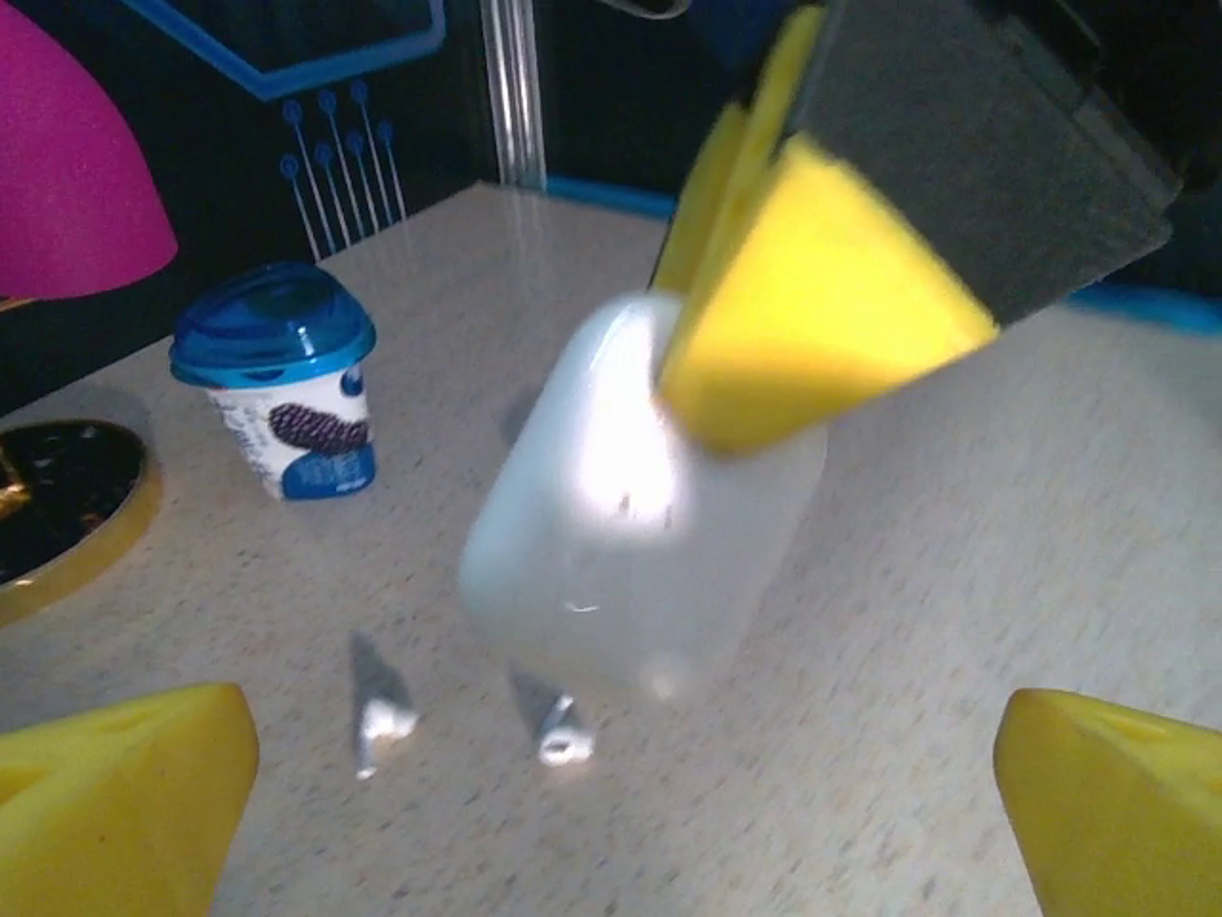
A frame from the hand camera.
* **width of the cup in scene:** 123 millimeters.
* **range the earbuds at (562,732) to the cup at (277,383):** 211 millimeters.
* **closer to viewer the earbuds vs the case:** The case.
